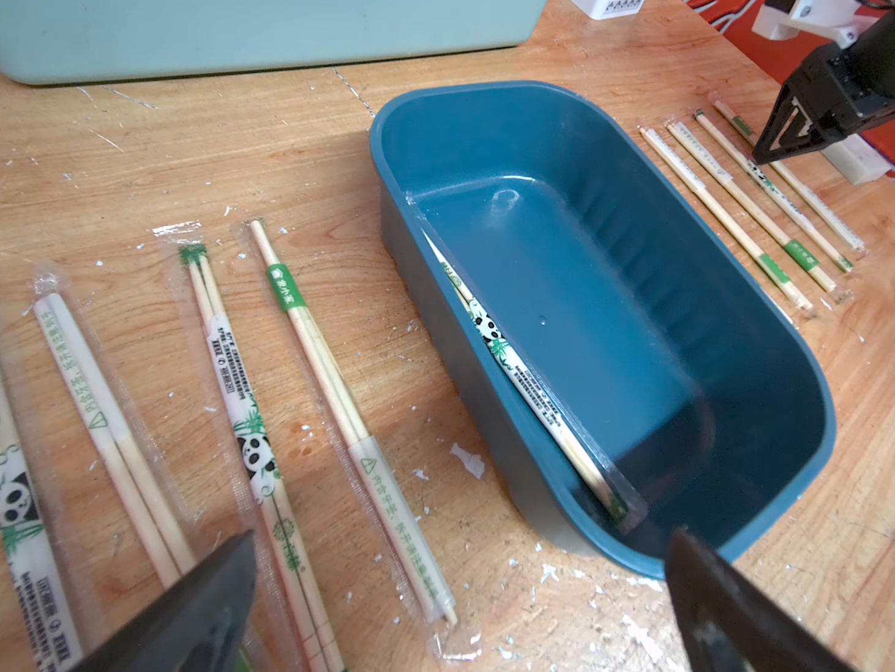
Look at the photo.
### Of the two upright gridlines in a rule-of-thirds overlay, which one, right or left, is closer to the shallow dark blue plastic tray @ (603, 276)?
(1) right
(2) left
(1)

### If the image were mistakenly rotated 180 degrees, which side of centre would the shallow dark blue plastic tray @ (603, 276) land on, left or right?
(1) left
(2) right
(1)

